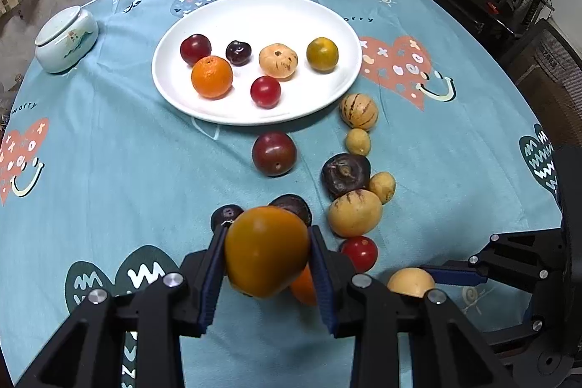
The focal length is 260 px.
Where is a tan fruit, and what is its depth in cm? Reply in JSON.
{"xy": [279, 61], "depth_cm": 25.9}
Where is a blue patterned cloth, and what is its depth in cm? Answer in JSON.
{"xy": [132, 178], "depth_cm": 24.2}
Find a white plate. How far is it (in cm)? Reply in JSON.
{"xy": [258, 19], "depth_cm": 33.8}
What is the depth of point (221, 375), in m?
0.158
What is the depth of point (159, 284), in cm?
7.4
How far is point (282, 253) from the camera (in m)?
0.097
